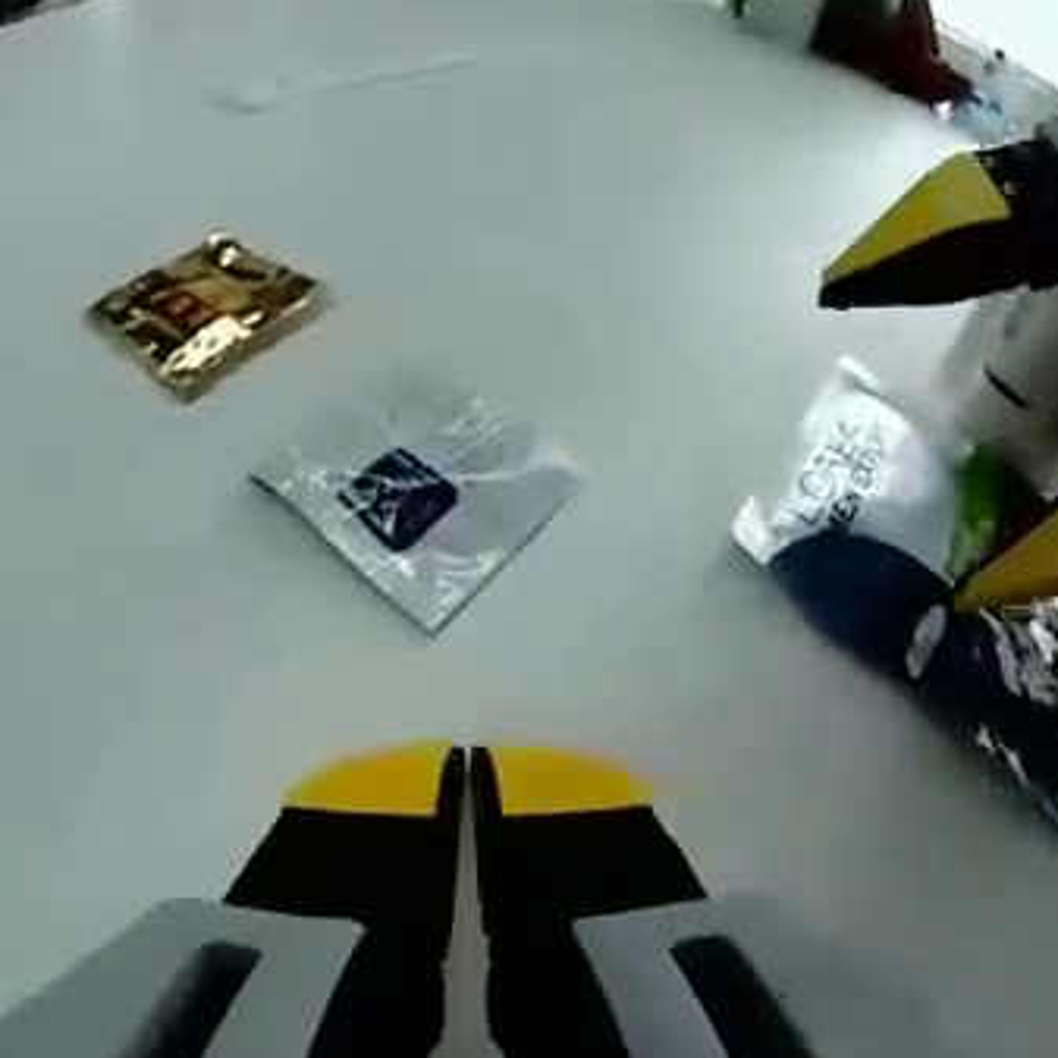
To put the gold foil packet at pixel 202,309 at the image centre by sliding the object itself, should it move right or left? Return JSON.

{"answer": "right"}

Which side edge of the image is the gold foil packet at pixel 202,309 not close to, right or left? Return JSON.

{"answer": "right"}

